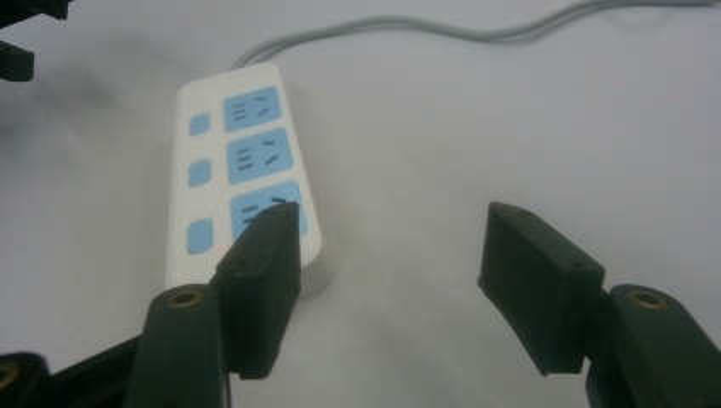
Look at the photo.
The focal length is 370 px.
If you measured straight from the spot at (648, 26) to the spot at (414, 181) with a ruler, what would you get?
228 millimeters

Which has the larger distance to the camera, the spot at (482, 192) or the spot at (425, 123)?
the spot at (425, 123)

How far back from the lens is the spot at (648, 26)?
274 millimeters

